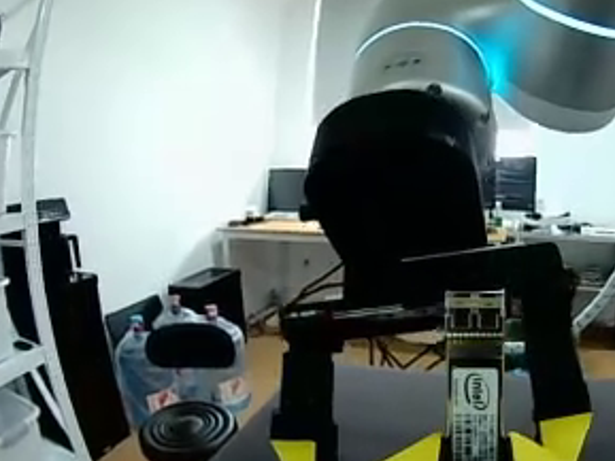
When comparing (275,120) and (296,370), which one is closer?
(296,370)

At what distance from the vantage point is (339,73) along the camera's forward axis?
3.23 m

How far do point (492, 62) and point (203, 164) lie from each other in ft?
8.87

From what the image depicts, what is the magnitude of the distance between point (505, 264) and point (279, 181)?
3.31 m

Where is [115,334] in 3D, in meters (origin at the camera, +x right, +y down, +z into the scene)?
(-1.037, 0.488, 2.151)

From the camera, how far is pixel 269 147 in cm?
345.6

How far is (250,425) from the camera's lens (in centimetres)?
54.1

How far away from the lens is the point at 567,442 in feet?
0.41

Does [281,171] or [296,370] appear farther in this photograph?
[281,171]

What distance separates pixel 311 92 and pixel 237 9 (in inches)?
34.80

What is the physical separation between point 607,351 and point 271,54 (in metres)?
3.20

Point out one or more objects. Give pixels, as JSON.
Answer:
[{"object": "slim optical module", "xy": [473, 396]}]

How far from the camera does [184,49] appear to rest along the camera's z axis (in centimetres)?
253.9

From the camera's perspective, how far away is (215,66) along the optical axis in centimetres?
282.2

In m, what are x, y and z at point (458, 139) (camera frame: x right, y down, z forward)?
(0.052, -0.033, 0.151)

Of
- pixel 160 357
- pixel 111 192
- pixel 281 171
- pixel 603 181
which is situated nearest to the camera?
pixel 160 357

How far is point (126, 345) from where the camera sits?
1.87 m

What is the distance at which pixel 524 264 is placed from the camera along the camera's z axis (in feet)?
0.55
